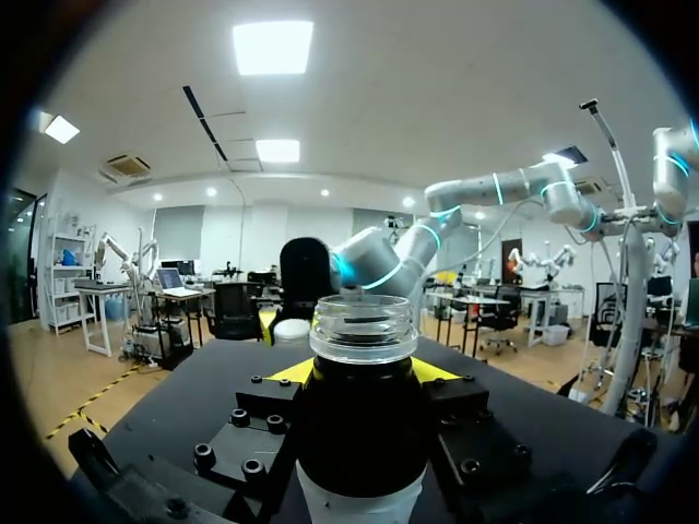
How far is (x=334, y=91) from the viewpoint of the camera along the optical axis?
137.5 cm

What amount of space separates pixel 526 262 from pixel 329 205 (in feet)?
11.684

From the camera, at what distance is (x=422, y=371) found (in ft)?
0.299

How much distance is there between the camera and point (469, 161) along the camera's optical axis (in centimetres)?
235.3

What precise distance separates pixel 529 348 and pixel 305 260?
12.008 feet

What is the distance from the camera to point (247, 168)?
248.2 centimetres

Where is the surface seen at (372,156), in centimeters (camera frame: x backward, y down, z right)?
(-244.1, -129.6, 18.8)

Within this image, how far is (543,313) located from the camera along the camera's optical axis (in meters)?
3.030

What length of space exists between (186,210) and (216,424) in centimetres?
398.9

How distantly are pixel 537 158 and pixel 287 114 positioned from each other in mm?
2825

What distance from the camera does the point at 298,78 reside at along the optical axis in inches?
46.84

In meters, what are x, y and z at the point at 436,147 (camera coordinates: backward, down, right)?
(-2.167, -1.320, 0.866)

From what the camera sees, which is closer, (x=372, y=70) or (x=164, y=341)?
(x=372, y=70)

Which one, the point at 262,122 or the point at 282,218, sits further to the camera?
the point at 282,218

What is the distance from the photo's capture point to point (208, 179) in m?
2.413

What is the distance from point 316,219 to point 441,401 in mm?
3766

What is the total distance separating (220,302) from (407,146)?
2309 millimetres

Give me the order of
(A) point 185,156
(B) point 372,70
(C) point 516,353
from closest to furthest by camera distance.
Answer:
1. (B) point 372,70
2. (A) point 185,156
3. (C) point 516,353

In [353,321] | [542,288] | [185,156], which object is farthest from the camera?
[542,288]

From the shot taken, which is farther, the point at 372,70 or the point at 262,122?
the point at 262,122

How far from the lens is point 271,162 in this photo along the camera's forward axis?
2.406m

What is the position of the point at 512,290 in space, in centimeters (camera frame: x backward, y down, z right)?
(-288.5, 32.4, 232.8)

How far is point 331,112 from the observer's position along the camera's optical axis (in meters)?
1.652
